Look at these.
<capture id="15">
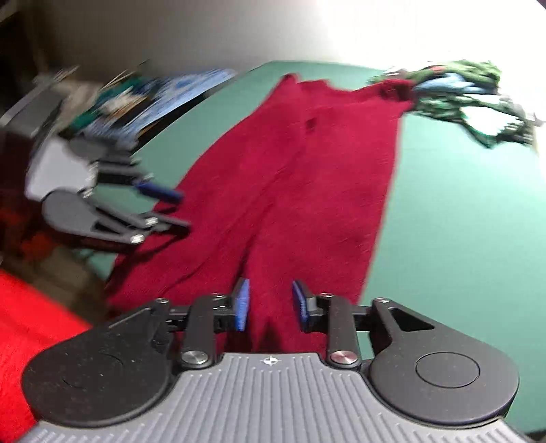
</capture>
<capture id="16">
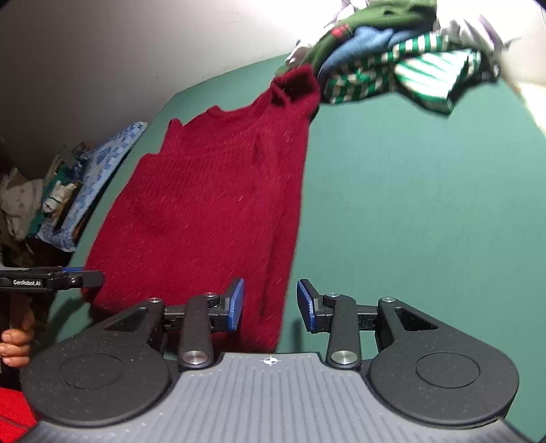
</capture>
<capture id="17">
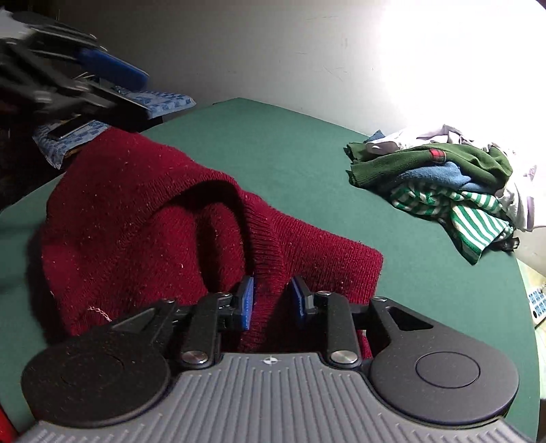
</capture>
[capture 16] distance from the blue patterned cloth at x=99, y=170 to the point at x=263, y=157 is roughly 59.9 cm
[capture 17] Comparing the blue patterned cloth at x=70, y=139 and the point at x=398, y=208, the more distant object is the blue patterned cloth at x=70, y=139.
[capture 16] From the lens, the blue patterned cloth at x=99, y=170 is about 59.8 cm away.
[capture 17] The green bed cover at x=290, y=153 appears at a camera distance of 44.5 cm.
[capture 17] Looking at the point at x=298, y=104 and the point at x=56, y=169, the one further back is the point at x=298, y=104.
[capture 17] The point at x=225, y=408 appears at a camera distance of 4.0 cm.
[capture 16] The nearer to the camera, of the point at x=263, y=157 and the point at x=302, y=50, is the point at x=263, y=157.
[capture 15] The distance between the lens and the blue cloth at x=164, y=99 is 64.8 cm.
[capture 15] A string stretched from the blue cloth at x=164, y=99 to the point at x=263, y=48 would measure 36.5 cm.
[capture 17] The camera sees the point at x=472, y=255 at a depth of 28.9 cm.
